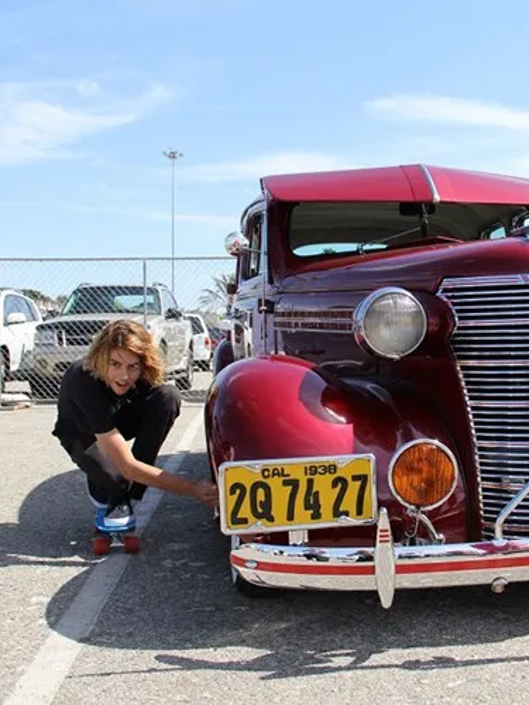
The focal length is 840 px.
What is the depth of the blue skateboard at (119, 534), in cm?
416.0
